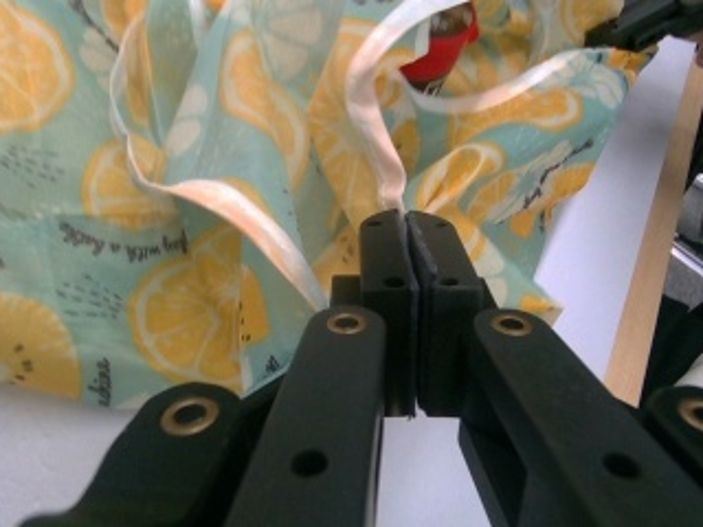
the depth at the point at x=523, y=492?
65 millimeters.
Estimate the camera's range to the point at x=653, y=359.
359 millimeters.
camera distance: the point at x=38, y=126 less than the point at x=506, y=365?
No.
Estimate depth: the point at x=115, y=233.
154 millimeters.
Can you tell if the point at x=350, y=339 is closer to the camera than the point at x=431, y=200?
Yes.
